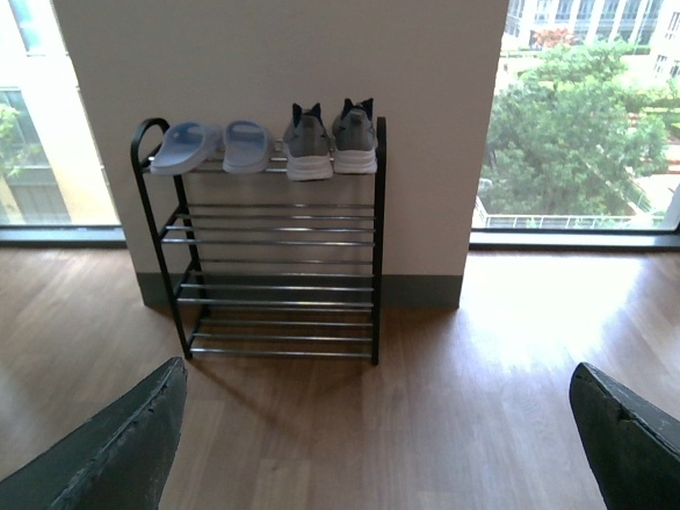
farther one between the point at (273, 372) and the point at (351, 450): the point at (273, 372)
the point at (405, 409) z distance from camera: 100.8 centimetres
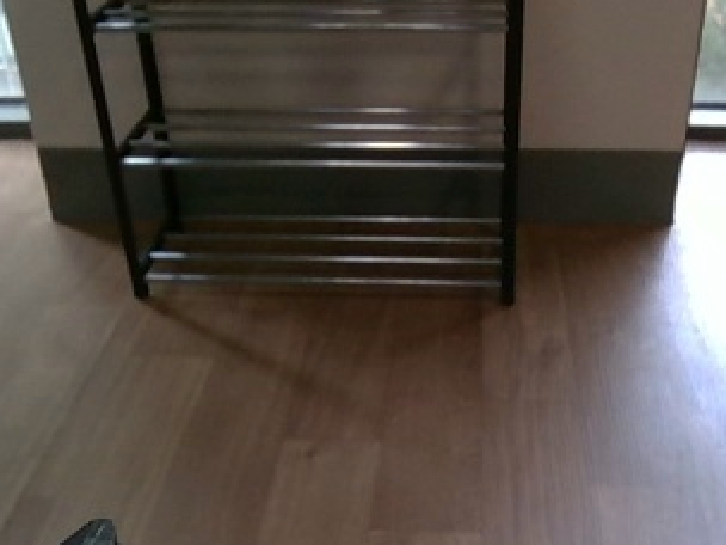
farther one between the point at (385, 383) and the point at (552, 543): the point at (385, 383)
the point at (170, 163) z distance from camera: 131.1 centimetres
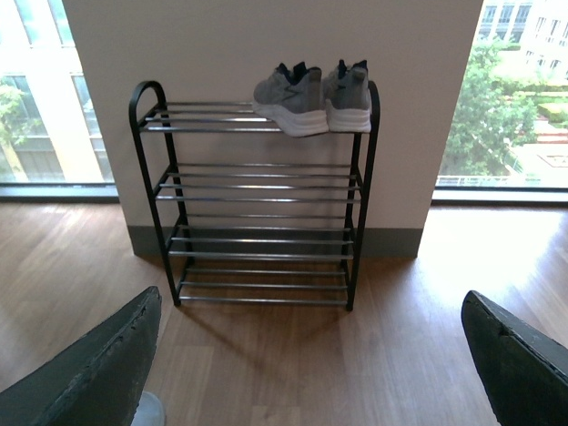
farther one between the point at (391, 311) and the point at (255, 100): the point at (391, 311)
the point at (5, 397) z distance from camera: 6.0 centimetres
